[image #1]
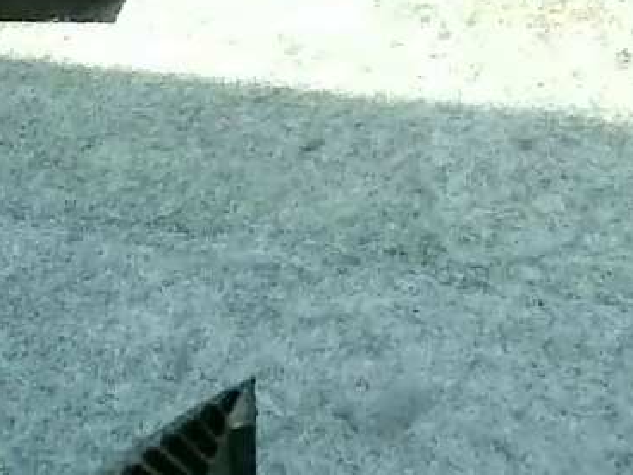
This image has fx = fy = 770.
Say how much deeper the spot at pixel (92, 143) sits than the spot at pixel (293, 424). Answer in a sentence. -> Relative to the camera, the spot at pixel (92, 143) is deeper than the spot at pixel (293, 424) by 2.6 inches.
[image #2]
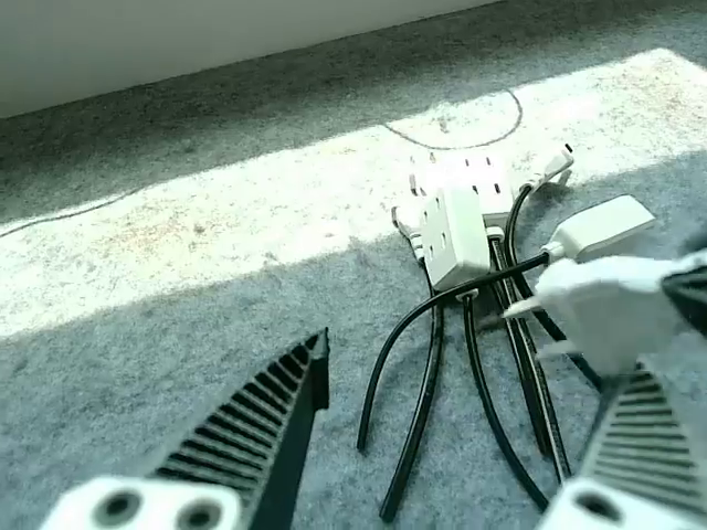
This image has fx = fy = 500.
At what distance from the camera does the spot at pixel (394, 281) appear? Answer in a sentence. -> Seen from the camera, the spot at pixel (394, 281) lies at a depth of 10.1 inches.
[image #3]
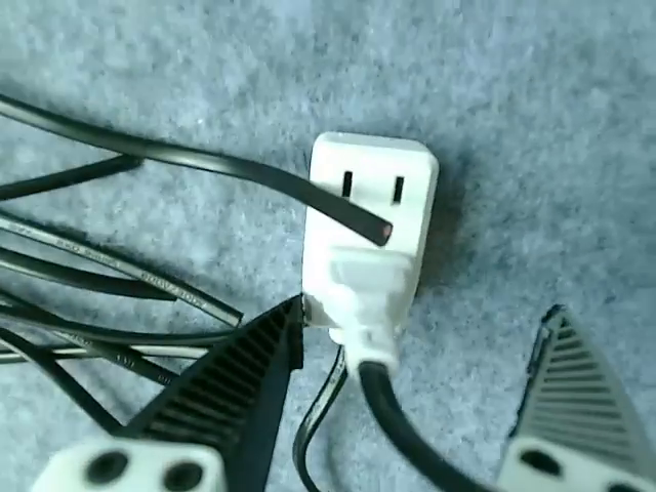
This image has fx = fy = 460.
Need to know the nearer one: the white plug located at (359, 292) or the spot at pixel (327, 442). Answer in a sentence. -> Of the white plug located at (359, 292) and the spot at pixel (327, 442), nearest the camera position is the white plug located at (359, 292).
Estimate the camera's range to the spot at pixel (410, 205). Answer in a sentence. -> The spot at pixel (410, 205) is at a depth of 4.2 inches.
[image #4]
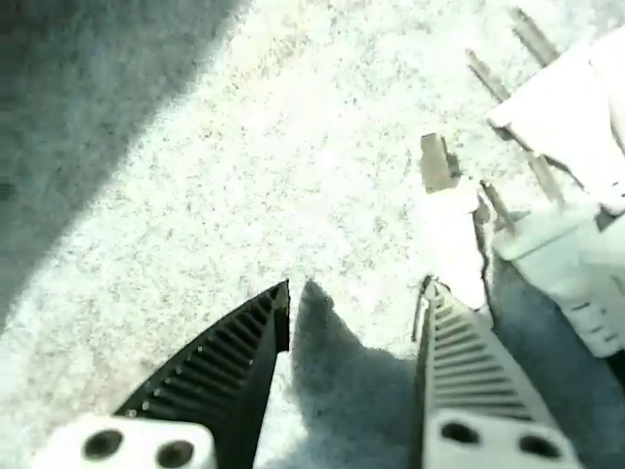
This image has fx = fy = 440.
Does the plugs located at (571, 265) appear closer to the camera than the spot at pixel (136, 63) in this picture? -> Yes.
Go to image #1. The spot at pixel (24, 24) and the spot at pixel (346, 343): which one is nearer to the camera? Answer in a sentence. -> Of the spot at pixel (346, 343) and the spot at pixel (24, 24), the one nearer the lens is the spot at pixel (346, 343).
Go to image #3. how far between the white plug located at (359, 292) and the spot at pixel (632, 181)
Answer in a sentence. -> Taking depth into account, the white plug located at (359, 292) and the spot at pixel (632, 181) are 3.0 inches apart.
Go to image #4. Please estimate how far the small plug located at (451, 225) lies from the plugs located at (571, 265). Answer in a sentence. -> The distance of the small plug located at (451, 225) from the plugs located at (571, 265) is about 1.1 inches.
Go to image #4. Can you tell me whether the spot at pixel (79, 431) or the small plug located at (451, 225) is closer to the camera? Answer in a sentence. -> Between the spot at pixel (79, 431) and the small plug located at (451, 225), the one closer to the camera is the spot at pixel (79, 431).
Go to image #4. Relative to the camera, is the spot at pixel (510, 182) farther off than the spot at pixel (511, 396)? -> Yes.
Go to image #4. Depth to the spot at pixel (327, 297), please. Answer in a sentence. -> Seen from the camera, the spot at pixel (327, 297) lies at a depth of 4.7 inches.
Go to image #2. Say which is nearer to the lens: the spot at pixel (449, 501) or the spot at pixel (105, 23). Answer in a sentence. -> The nearer to the camera, of the spot at pixel (449, 501) and the spot at pixel (105, 23), is the spot at pixel (449, 501).
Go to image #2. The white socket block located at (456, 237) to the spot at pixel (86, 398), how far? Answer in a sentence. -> The estimated distance from the spot at pixel (86, 398) to the white socket block located at (456, 237) is 7.3 inches.
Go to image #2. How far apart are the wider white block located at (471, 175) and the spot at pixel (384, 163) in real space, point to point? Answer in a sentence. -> The distance of the wider white block located at (471, 175) from the spot at pixel (384, 163) is about 2.6 inches.
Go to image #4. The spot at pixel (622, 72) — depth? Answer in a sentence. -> In camera coordinates, the spot at pixel (622, 72) has a depth of 3.5 inches.
